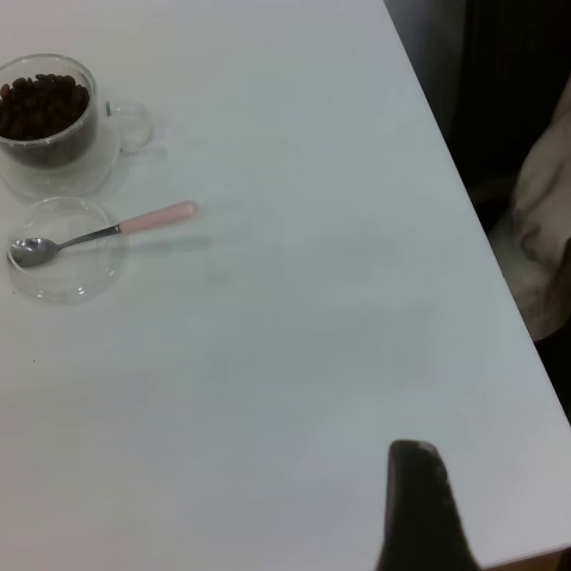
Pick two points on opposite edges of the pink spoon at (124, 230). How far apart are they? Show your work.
True size ≈ 14.2 cm
Opposite edges: (11, 257), (193, 214)
Size in pixels = sqrt((193 - 11)^2 + (257 - 214)^2) = 187 px
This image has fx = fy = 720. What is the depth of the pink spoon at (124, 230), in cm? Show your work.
Depth = focal length * true size / size in pixels = 720 * 14.2 / 187 = 54.7 cm
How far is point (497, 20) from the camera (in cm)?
69.2
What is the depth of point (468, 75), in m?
0.758
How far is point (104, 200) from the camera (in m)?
0.581
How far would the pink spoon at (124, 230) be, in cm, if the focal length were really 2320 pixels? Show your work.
Depth = focal length * true size / size in pixels = 2320 * 14.2 / 187 = 176.2 cm
